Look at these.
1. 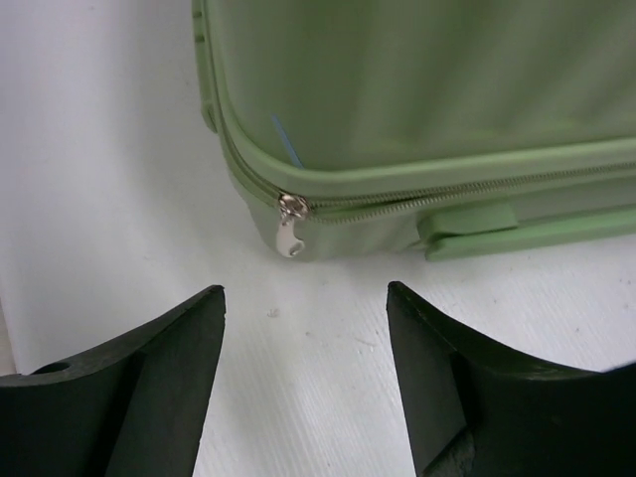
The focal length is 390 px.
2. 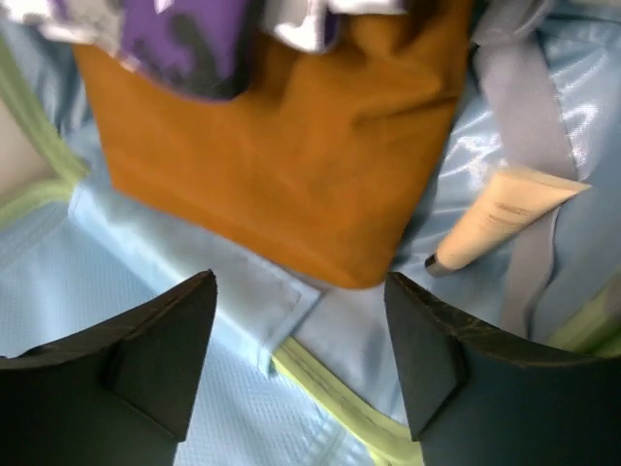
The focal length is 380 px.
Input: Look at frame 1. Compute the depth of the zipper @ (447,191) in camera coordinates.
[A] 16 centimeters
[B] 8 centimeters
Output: A
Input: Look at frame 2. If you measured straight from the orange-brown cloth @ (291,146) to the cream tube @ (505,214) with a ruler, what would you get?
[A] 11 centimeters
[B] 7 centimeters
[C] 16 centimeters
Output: A
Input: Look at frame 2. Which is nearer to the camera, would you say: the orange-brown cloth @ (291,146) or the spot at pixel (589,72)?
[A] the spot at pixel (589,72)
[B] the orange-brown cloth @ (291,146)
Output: A
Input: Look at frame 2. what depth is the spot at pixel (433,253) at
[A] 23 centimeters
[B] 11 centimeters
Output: A
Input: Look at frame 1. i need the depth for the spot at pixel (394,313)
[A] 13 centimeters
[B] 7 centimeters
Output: A
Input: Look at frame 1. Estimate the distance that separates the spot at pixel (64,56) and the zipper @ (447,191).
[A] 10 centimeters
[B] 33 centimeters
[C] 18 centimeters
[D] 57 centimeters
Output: B
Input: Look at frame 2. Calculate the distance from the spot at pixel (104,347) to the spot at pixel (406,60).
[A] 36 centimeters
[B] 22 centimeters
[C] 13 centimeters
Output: C
